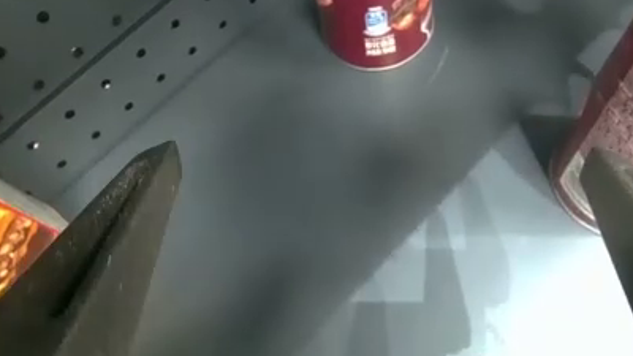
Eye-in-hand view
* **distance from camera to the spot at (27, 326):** 7.6cm
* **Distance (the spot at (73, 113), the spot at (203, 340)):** 13.7cm
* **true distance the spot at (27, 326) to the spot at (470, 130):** 23.8cm
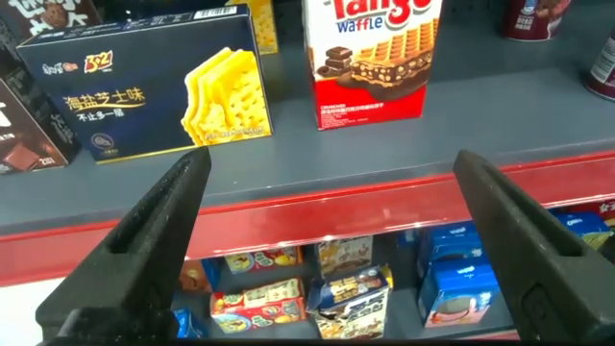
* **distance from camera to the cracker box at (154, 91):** 24.4cm
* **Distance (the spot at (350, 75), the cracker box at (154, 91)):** 15.4cm
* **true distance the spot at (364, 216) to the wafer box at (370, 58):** 12.4cm
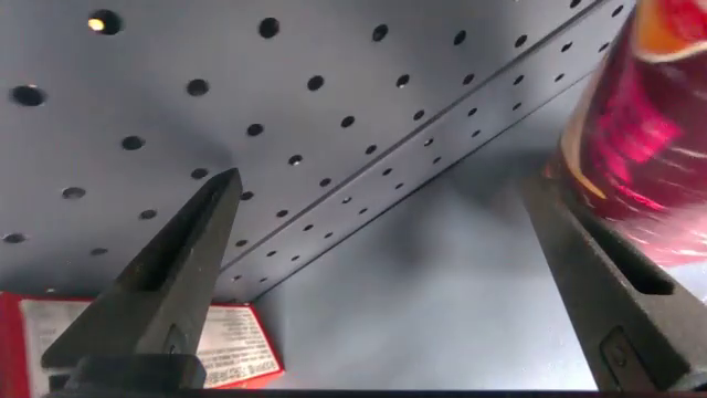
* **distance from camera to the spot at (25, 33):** 7.1cm
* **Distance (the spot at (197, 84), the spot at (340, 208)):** 10.2cm
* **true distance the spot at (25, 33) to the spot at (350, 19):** 7.3cm
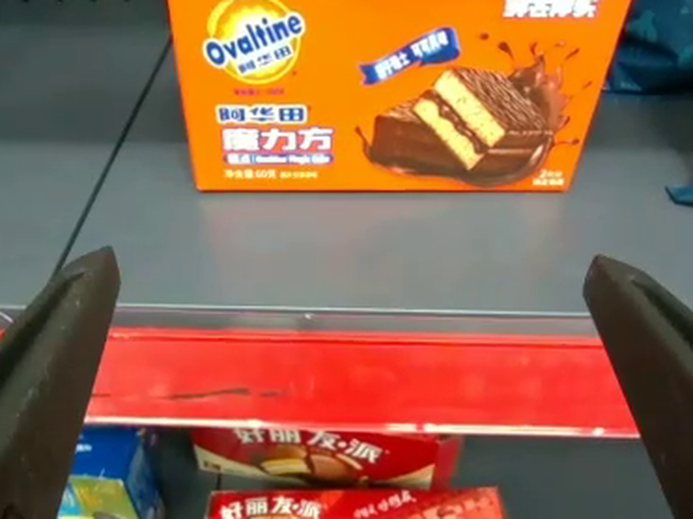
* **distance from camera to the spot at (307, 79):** 27.3cm
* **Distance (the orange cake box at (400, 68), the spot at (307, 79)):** 4.1cm
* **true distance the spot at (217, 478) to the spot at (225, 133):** 38.0cm
